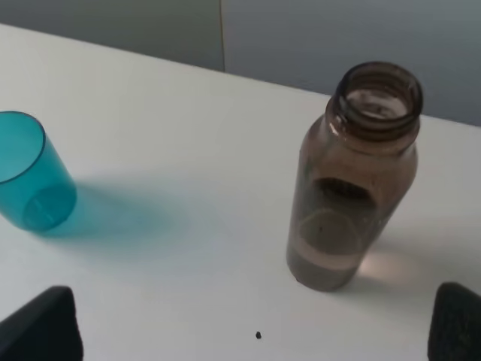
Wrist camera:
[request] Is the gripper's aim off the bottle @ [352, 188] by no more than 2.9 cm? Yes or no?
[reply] no
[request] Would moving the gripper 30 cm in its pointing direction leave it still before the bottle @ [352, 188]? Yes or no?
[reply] no
